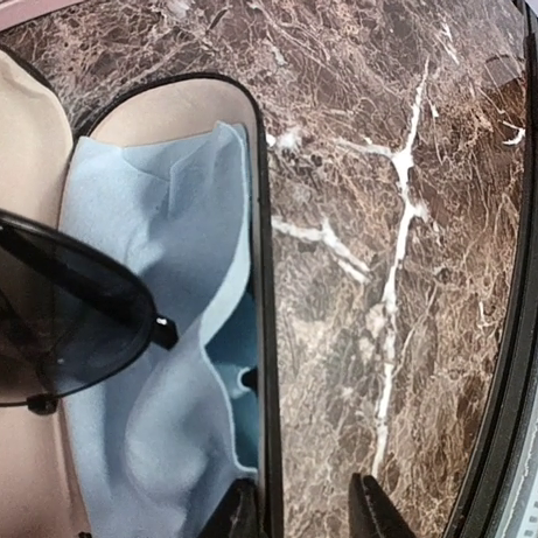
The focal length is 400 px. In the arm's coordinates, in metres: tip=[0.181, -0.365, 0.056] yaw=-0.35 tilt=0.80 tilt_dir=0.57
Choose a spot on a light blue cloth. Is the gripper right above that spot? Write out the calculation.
Light blue cloth: pixel (156, 437)
Going straight down, the gripper lands at: (238, 458)
Gap right in the picture ≈ -0.036 m
Gap up in the picture ≈ 0.017 m
Picture right, in the arm's axes = (cos(yaw), sin(yaw)) = (cos(-0.35), sin(-0.35)) = (0.939, -0.343)
Picture up, in the arm's axes = (-sin(yaw), cos(yaw)) = (0.343, 0.939)
Move = gap right · picture right + gap up · picture up = -0.036 · (0.939, -0.343) + 0.017 · (0.343, 0.939) = (-0.028, 0.028) m
Target = tip + move = (0.181, -0.365) + (-0.028, 0.028) = (0.153, -0.337) m
Distance to move = √((-0.028)² + 0.028²) = 0.040 m
Lined up (within 0.02 m)? 0.040 ≥ 0.02, so no
